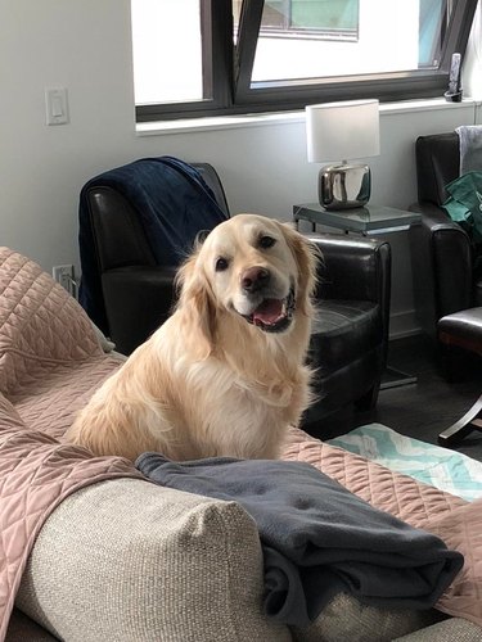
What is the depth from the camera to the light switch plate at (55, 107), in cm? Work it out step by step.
Edges: (55, 88), (57, 125)
Real size parallel to the image plane ≈ 14.0 cm
Apparent size = √((57 − 55)² + (125 − 88)²) = 37 px
Focal length ≈ 940 px
Depth = focal length × real size ÷ apparent size = 940 × 14.0 ÷ 37 = 355.7 cm
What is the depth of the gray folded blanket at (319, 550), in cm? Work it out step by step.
Edges: (148, 453), (424, 609)
Real size parallel to the image plane ≈ 36.9 cm
Apparent size = √((424 − 148)² + (609 − 453)²) = 317 px
Depth = focal length × real size ÷ apparent size = 940 × 36.9 ÷ 317 = 109.4 cm
